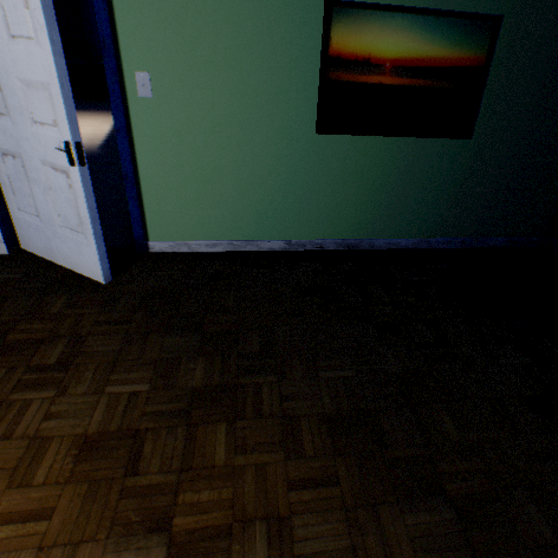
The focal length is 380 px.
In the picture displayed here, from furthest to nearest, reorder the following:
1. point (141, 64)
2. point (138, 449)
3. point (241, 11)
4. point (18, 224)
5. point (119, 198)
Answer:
point (119, 198) > point (18, 224) > point (141, 64) > point (241, 11) > point (138, 449)

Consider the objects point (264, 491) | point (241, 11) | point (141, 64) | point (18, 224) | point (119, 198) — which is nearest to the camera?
point (264, 491)

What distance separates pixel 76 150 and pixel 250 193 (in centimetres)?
137

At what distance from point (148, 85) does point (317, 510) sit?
2994 mm

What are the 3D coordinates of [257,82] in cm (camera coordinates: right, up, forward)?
(-17, 158, 291)

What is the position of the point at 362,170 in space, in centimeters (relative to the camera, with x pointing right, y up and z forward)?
(78, 101, 337)

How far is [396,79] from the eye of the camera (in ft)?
9.64

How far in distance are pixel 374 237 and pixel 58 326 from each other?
277cm

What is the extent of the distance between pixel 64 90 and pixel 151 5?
888 mm

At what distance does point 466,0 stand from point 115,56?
107 inches

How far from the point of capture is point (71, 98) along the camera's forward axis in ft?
8.15

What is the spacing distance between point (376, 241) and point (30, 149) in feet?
9.94

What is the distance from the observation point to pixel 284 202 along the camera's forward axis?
3.50 m

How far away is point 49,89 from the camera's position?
2.49 metres

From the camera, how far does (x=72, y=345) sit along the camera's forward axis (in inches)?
105

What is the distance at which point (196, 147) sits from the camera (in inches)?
125

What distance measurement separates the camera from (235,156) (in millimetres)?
3238

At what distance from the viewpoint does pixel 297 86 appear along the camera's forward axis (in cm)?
294

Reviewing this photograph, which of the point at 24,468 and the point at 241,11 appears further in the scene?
the point at 241,11

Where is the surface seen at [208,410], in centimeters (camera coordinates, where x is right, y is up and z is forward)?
(-38, -72, 224)

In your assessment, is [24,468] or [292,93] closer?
[24,468]

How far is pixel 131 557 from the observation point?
66.2 inches

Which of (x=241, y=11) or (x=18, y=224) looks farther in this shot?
(x=18, y=224)
